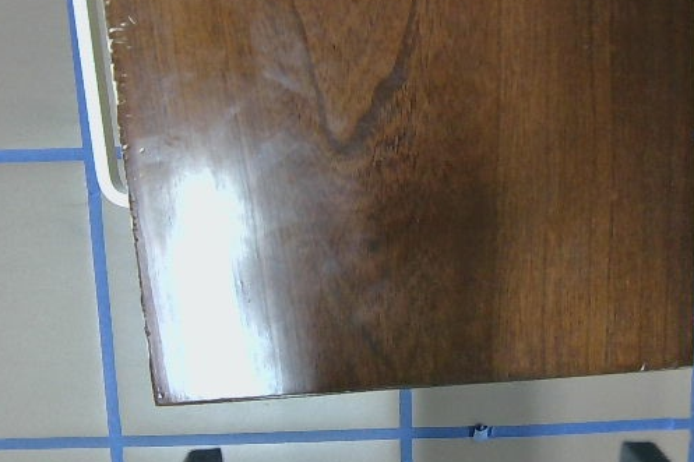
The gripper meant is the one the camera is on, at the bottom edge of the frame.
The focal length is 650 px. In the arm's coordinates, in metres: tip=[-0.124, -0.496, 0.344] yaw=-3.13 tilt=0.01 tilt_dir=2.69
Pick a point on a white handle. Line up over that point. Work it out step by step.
White handle: pixel (88, 4)
Going straight down, the gripper lands at: (393, 313)
Offset right in the picture: about -0.155 m
Offset up in the picture: about 0.156 m
Picture right, in the arm's axes = (cos(yaw), sin(yaw)) = (cos(-3.13), sin(-3.13)) = (-1.000, -0.012)
Picture up, in the arm's axes = (-sin(yaw), cos(yaw)) = (0.012, -1.000)
Move = offset right * picture right + offset up * picture up = -0.155 * (-1.000, -0.012) + 0.156 * (0.012, -1.000) = (0.157, -0.154) m
Target = tip + move = (-0.124, -0.496) + (0.157, -0.154) = (0.033, -0.650) m
Distance to move = sqrt(0.157^2 + (-0.154)^2) = 0.220 m
Lined up already (within 0.02 m)? 0.220 >= 0.02, so no
